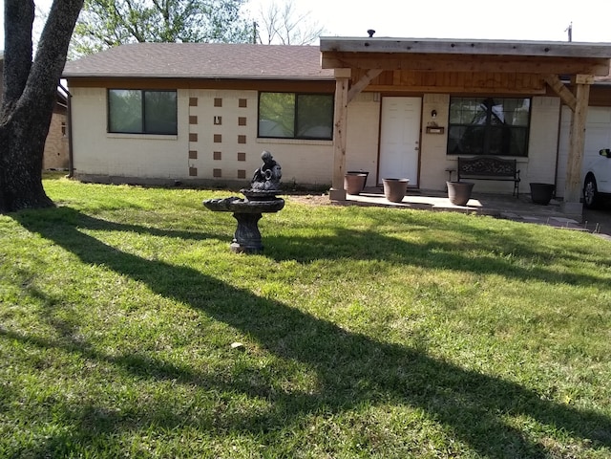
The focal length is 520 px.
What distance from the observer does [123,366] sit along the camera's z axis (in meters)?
3.06

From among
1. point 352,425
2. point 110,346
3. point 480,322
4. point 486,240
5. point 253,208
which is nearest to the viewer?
point 352,425

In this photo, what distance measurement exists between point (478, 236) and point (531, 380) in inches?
173

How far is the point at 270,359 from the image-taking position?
10.6 feet

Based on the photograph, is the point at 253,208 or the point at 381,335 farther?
the point at 253,208

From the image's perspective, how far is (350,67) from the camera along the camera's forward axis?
978 cm

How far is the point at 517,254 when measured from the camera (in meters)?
6.27

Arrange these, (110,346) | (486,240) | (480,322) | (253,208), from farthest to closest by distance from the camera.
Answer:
(486,240) > (253,208) > (480,322) > (110,346)

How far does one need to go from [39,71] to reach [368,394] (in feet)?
23.7

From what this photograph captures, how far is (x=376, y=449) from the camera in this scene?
2.38 metres

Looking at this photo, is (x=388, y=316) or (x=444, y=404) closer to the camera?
(x=444, y=404)

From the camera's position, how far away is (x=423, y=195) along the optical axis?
11.8 metres

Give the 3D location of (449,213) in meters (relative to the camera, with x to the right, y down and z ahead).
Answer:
(2.57, -0.28, 9.24)

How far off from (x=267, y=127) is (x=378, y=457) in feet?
38.5

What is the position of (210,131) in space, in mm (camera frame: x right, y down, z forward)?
(-2476, -2550, 13477)

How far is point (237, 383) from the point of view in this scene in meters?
2.91

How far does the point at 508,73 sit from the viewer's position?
34.2 ft

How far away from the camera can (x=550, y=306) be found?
4363 millimetres

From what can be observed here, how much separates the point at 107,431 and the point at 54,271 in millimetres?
2830

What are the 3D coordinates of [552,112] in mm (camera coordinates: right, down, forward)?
(5988, -2838, 12547)

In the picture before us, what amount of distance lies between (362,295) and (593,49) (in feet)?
24.3

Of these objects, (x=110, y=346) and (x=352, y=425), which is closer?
(x=352, y=425)

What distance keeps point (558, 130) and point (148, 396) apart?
41.0ft
